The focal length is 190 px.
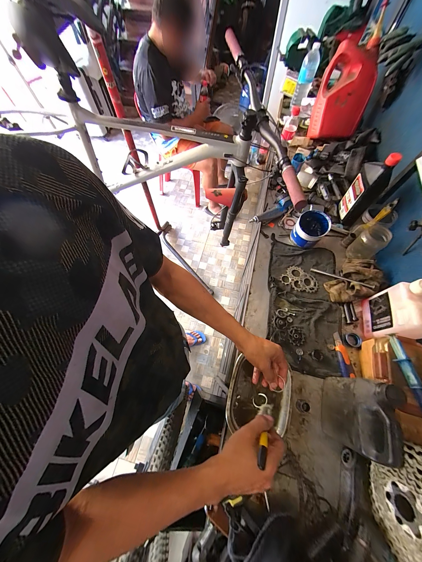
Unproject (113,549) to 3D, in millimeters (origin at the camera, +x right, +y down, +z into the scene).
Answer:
(-134, 369, 258)

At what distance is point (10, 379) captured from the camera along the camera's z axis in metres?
0.137

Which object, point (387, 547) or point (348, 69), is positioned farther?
point (348, 69)

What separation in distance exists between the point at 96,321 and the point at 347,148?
41.99 inches

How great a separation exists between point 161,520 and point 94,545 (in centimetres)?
8.6

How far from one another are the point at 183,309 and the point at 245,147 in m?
0.615

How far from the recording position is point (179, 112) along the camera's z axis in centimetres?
127.0

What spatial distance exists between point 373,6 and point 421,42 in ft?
3.284

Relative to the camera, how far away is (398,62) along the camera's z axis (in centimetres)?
62.7

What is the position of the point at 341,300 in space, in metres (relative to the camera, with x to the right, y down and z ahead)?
(0.401, 0.059, 0.576)

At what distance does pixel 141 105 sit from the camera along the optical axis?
120.0 cm

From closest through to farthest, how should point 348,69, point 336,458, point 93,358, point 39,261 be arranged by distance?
1. point 39,261
2. point 93,358
3. point 336,458
4. point 348,69

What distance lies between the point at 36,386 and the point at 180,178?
2.217 meters

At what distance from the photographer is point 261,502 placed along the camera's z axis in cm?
40.6

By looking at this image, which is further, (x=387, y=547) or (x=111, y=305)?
(x=387, y=547)

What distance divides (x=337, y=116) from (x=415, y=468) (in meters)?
1.159

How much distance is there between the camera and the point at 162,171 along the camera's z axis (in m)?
0.824

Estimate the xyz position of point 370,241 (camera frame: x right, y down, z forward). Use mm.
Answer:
(488, -120, 575)

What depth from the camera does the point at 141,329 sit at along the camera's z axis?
0.276 m

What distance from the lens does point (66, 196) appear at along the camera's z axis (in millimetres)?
190

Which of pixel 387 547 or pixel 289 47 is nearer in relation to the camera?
pixel 387 547

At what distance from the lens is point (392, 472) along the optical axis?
356 mm

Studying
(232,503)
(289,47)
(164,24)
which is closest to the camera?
(232,503)
